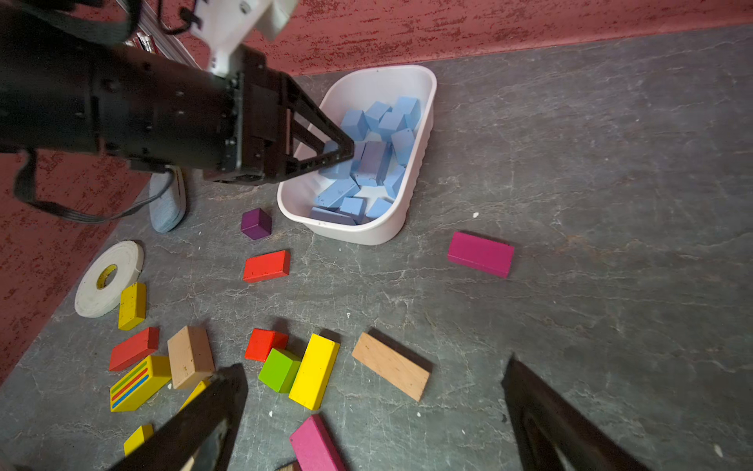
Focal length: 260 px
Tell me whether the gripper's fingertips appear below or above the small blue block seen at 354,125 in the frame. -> Below
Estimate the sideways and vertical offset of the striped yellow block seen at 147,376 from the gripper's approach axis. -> Left by 26.4cm, down by 19.2cm
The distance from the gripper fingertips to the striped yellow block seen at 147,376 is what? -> 35.5cm
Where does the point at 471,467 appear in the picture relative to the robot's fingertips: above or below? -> Below
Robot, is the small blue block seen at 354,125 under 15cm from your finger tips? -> No
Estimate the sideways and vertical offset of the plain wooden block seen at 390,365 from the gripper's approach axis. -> Right by 1.7cm, down by 13.0cm
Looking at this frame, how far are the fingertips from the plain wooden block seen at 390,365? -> 17.0cm
